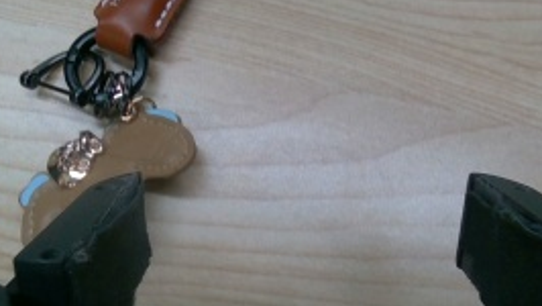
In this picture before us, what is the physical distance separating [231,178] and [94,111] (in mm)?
49

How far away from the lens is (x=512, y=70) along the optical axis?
5.96 inches

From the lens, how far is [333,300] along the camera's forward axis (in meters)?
0.133

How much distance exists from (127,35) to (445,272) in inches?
4.87

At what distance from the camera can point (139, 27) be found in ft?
0.465

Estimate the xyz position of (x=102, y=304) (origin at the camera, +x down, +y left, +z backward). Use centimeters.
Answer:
(2.6, 2.8, -7.3)

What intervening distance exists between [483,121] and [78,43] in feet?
0.444

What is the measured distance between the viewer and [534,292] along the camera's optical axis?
0.241 feet

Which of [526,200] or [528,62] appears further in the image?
[528,62]

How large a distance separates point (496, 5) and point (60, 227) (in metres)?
0.155

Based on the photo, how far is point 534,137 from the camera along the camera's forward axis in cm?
14.6

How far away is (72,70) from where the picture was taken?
14.2cm

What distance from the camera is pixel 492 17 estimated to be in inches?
6.15

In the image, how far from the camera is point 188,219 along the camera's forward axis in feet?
0.456

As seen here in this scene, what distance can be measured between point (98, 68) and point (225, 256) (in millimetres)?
72

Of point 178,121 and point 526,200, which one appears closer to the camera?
point 526,200

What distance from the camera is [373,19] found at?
156 millimetres

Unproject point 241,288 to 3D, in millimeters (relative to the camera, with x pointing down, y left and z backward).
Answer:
(42, 9, -134)

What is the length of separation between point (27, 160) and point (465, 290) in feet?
0.478

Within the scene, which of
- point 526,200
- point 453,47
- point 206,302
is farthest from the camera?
point 453,47

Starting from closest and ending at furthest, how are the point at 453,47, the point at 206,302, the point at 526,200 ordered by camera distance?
the point at 526,200, the point at 206,302, the point at 453,47

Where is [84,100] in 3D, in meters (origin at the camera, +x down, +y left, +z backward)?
(-0.016, 0.059, -0.140)

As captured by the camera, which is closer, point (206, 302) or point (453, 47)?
point (206, 302)
